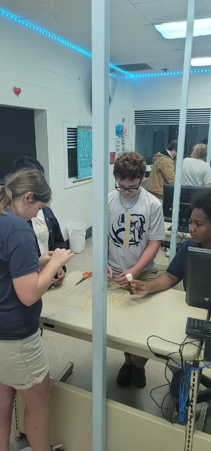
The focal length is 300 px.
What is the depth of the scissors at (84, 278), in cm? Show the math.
Opposite edges: (75, 284), (92, 274)
Physical size across the line of sight ≈ 11.4 cm
Apparent size = √((92 − 75)² + (284 − 274)²) = 20 px
Distance = focal length × physical size / apparent size = 300 × 11.4 / 20 = 171.0 cm
